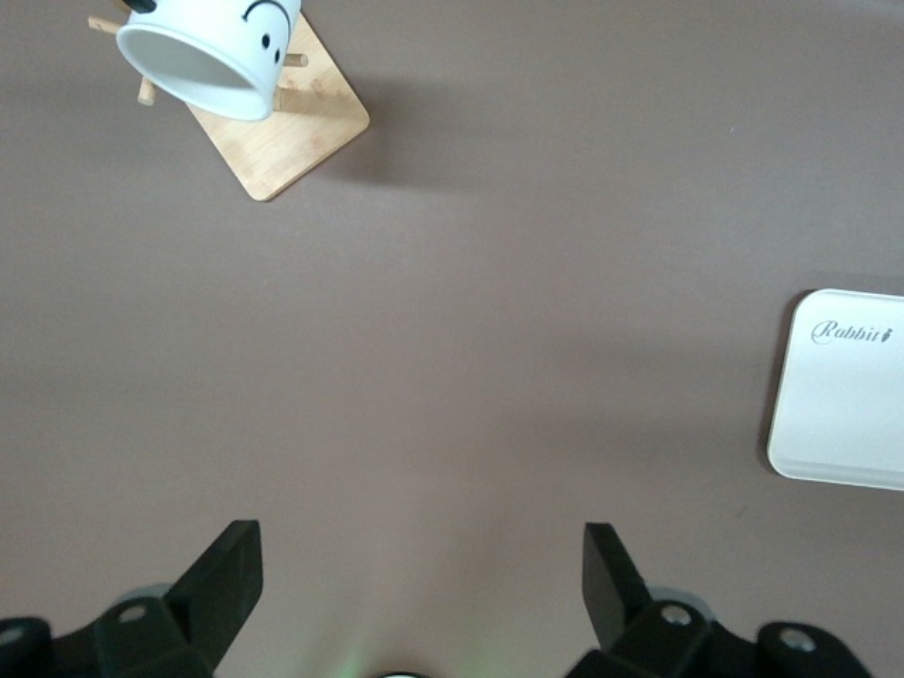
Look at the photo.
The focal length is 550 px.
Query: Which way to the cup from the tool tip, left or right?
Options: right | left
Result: left
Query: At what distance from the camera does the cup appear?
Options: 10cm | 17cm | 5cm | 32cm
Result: 32cm
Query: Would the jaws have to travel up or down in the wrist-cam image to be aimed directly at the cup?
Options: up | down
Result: up
